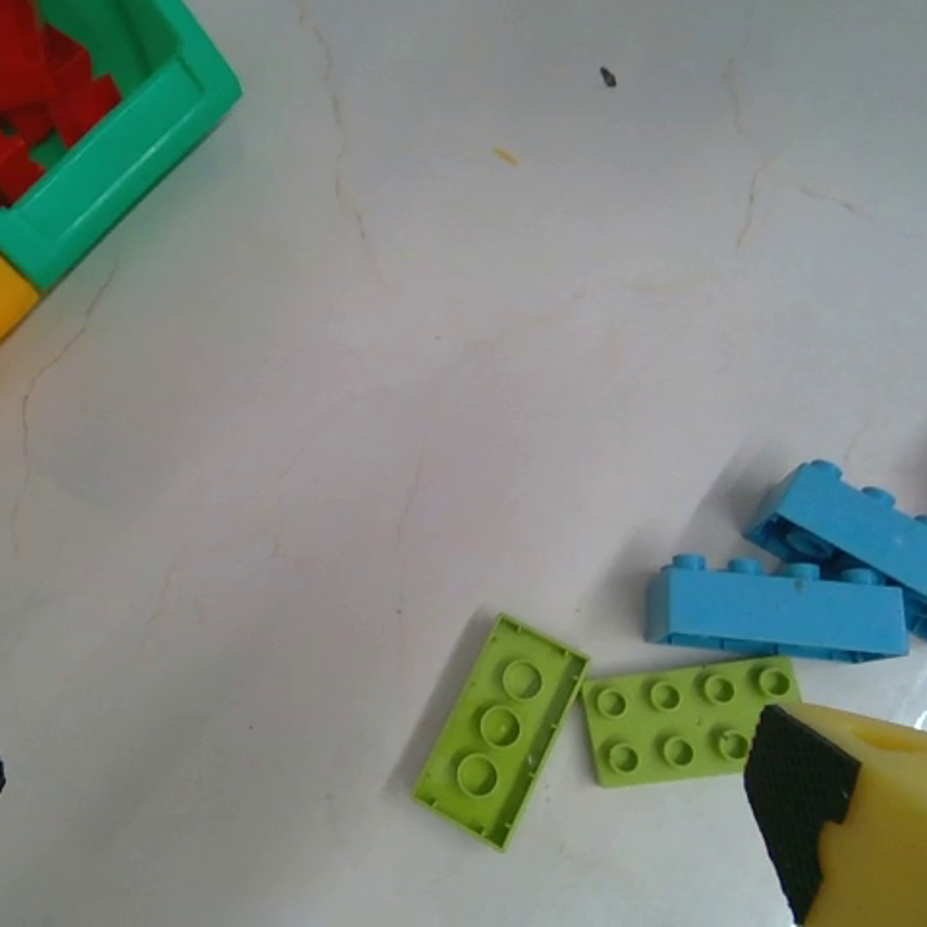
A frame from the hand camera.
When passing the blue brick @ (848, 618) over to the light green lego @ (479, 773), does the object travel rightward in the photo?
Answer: no
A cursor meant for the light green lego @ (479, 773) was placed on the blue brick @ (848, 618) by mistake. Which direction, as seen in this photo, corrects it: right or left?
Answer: left
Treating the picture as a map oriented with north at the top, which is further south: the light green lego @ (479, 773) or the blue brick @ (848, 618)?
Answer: the light green lego
